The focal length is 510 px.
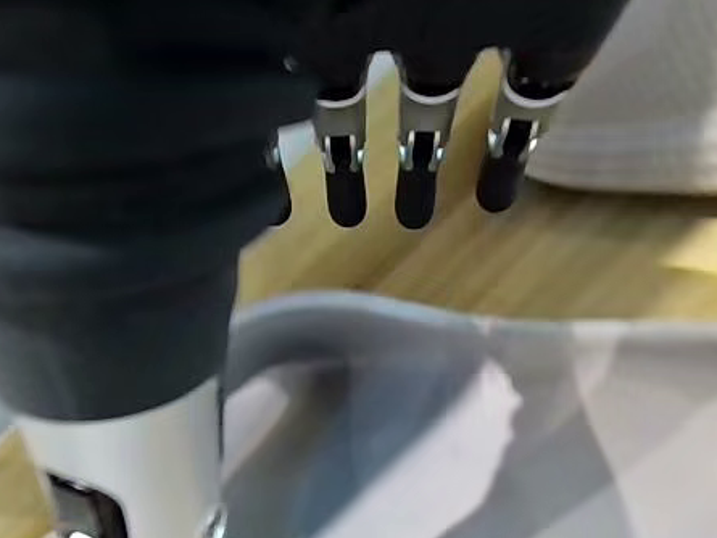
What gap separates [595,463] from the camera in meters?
0.107

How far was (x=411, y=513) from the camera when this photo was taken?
0.405 feet

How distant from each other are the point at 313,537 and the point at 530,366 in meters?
0.075

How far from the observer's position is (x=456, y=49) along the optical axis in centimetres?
7.7

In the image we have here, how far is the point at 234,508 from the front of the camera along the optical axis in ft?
0.521

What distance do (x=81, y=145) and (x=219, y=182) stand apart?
1.4cm

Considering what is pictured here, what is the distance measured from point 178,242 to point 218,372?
20mm

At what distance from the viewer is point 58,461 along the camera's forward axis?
5.9 centimetres

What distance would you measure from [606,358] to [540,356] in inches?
0.59

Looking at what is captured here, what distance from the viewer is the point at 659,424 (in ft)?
0.344

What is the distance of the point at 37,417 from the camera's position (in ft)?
0.184

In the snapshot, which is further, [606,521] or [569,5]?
[606,521]

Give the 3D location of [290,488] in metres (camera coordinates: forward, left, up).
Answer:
(0.150, 0.021, -0.068)

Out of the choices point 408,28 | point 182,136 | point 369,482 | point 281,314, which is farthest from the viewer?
point 281,314

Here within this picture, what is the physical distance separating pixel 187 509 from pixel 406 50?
7.3 cm

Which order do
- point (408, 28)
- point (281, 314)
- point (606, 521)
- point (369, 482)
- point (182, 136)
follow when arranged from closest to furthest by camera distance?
point (182, 136) → point (408, 28) → point (606, 521) → point (369, 482) → point (281, 314)

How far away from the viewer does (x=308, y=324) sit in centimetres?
19.2

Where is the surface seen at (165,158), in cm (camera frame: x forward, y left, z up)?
(4.9, 1.9, 1.1)

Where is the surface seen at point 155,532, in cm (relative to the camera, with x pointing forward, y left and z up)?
(6.6, 2.9, -3.7)

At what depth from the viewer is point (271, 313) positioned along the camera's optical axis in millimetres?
193

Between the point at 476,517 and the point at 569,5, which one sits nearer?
the point at 569,5
